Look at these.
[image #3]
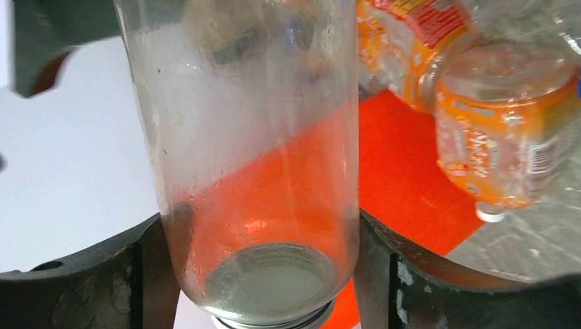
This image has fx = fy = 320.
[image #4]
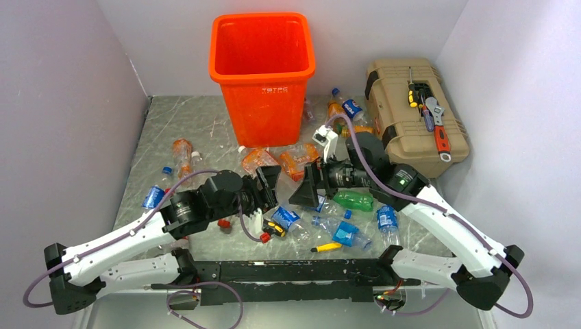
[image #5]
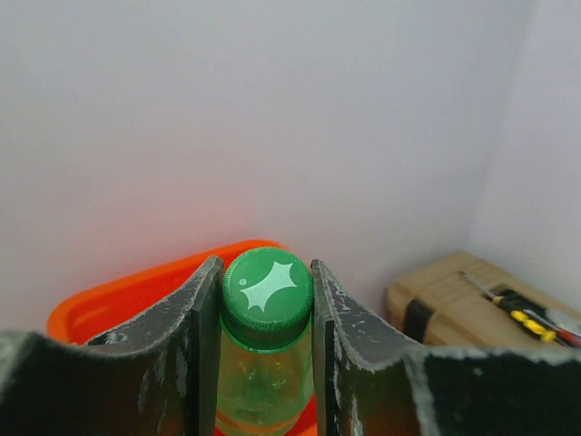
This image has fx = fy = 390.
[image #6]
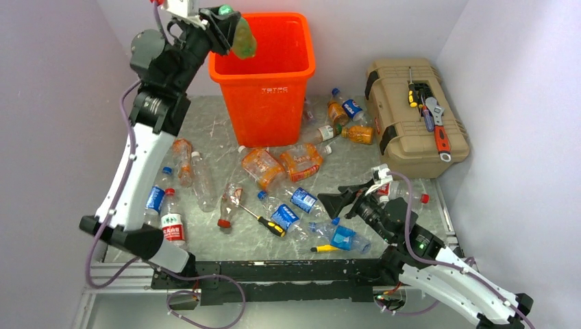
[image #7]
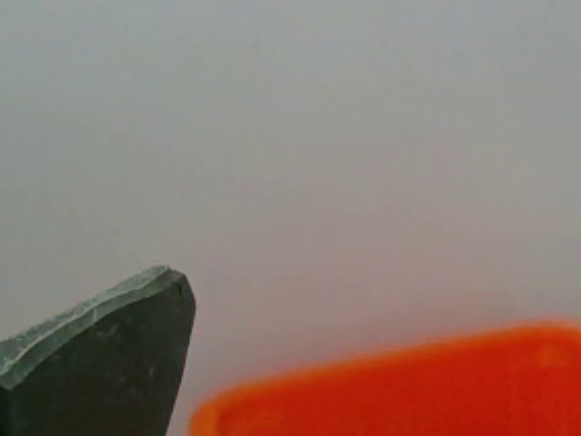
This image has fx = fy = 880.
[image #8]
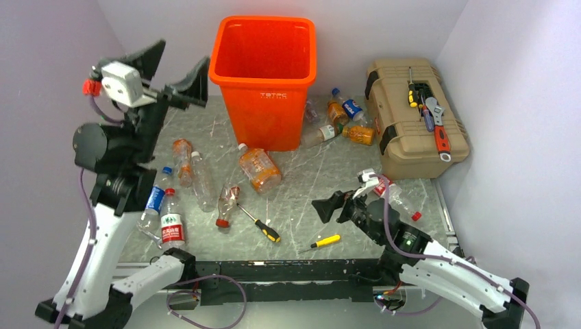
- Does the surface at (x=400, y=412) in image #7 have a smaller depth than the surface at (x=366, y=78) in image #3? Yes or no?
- No.
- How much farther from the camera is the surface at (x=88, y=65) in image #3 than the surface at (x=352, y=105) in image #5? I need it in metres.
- 0.172 m.
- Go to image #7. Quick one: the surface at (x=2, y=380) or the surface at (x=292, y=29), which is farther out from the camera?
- The surface at (x=292, y=29).
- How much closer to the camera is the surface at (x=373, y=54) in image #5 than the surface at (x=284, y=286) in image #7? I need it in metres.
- 0.119 m.
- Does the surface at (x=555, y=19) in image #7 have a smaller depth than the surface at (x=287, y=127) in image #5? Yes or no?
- No.
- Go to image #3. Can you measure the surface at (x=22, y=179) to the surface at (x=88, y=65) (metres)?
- 0.304 m.
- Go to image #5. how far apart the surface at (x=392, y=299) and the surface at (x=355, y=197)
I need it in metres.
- 0.239 m.
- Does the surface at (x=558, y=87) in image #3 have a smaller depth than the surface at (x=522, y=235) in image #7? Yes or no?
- Yes.
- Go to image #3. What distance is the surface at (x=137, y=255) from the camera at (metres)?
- 0.087 m.
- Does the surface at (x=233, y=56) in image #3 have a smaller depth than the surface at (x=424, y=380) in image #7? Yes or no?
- Yes.
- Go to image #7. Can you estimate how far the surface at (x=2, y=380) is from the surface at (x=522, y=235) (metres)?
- 0.646 m.
